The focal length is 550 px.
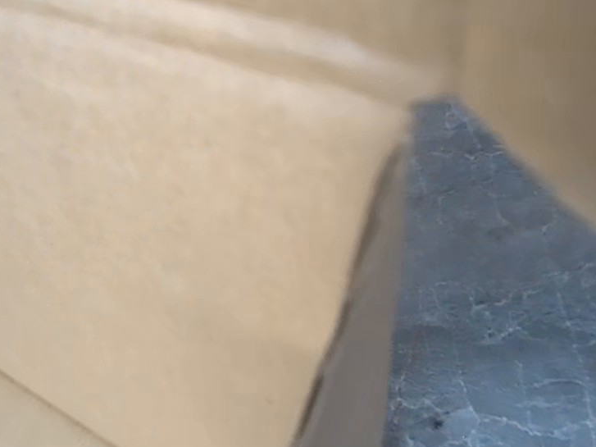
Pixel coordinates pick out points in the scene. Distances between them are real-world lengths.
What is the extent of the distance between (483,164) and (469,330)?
0.072m

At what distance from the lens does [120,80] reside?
0.067m

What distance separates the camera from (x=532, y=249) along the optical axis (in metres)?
0.240

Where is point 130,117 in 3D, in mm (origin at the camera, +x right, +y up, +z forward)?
(-21, 12, 71)

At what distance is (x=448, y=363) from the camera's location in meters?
0.231

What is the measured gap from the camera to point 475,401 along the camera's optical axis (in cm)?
22.3

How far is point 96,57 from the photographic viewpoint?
67 millimetres

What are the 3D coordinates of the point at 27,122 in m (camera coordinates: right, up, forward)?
(-0.041, 0.014, 0.084)

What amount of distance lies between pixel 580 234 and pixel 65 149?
21.7cm

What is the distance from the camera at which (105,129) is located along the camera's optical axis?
2.95 inches

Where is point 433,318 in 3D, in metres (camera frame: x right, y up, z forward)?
(0.058, -0.040, 0.239)

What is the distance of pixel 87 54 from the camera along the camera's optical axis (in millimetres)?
67

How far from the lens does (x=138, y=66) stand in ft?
0.210

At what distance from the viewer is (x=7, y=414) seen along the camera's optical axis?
0.264m
